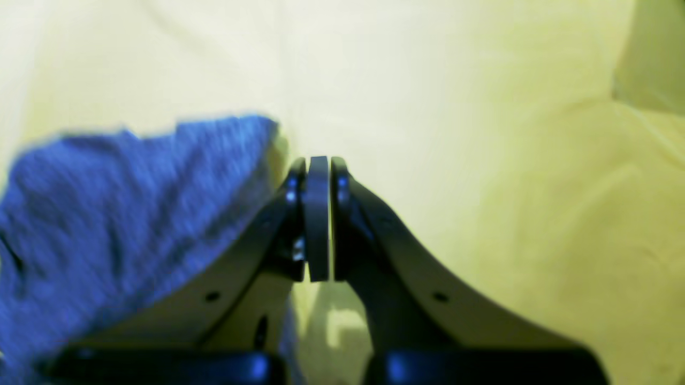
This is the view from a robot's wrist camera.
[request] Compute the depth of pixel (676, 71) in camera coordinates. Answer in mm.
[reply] 205
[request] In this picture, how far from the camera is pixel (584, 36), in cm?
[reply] 21.3
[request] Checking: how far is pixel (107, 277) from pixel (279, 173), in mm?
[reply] 129
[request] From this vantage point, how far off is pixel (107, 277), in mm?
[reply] 188
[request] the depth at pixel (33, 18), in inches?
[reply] 9.4
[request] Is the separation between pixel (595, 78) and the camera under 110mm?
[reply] no
